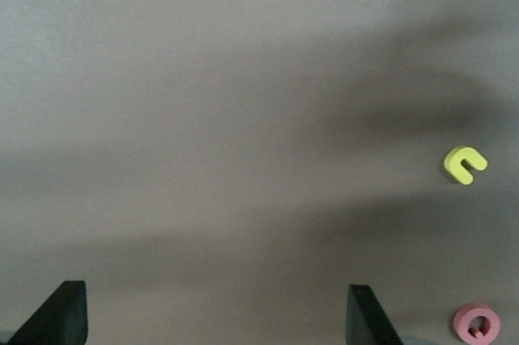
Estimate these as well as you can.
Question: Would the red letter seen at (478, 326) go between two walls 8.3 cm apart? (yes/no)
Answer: yes

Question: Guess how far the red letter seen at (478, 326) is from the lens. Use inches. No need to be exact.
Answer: 13 in

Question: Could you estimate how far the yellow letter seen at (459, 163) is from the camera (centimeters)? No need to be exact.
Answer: 31 cm

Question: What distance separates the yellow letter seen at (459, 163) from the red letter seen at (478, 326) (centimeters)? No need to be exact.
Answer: 13 cm

